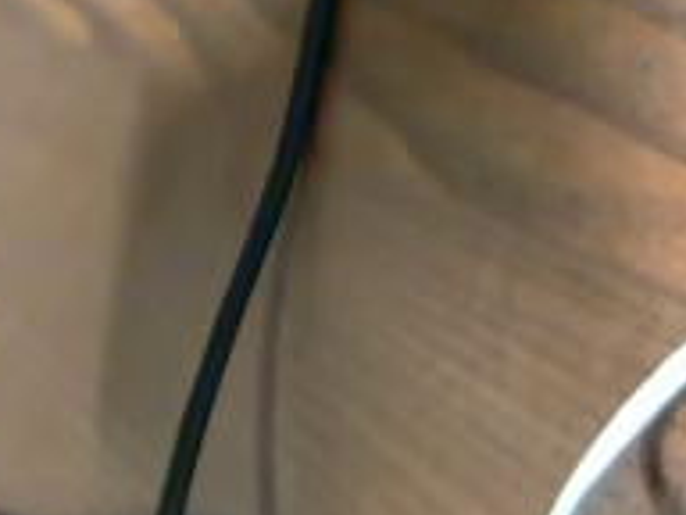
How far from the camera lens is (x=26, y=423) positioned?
0.27 metres

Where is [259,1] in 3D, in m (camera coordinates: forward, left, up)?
(0.236, 0.017, 0.052)

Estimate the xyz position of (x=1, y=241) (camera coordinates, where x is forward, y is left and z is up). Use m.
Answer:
(0.302, 0.087, 0.004)

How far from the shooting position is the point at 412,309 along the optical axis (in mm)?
183

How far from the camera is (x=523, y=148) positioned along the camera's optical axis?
17.2cm

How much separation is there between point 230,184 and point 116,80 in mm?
62

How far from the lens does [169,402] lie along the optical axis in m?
0.23

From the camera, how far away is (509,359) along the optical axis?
0.541 ft

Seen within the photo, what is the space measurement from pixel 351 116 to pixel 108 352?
81mm

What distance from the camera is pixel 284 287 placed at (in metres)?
0.21

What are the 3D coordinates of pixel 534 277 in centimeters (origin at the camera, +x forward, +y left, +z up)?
(16.5, -2.8, -0.3)

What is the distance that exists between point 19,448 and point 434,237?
13.2cm

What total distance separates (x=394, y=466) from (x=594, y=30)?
0.07 m

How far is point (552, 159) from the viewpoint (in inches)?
6.59

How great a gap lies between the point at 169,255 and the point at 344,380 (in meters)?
0.06

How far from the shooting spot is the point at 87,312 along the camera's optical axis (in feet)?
0.85

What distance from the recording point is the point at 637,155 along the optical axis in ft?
0.51
